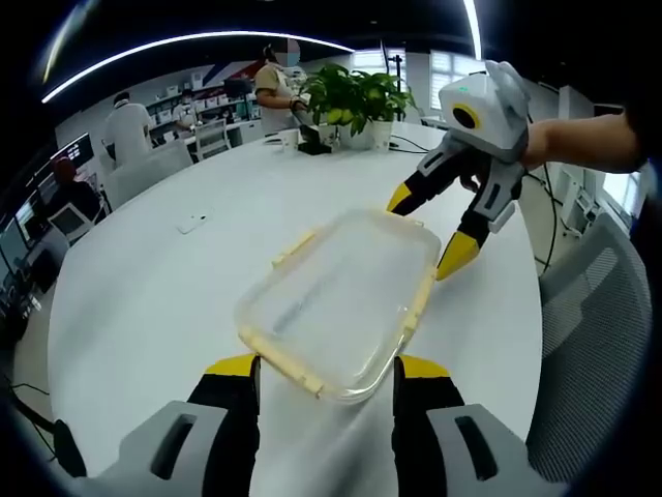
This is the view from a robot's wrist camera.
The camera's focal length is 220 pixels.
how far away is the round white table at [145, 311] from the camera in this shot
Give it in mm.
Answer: about 212 mm
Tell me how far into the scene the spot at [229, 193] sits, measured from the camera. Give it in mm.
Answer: about 466 mm
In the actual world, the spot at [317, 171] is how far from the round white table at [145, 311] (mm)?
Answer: about 484 mm
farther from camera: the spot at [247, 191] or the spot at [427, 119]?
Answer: the spot at [427, 119]
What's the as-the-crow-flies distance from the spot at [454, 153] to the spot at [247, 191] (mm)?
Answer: about 424 mm
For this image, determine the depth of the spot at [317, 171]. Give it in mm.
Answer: about 531 mm
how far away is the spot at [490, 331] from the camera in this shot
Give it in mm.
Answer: about 177 mm
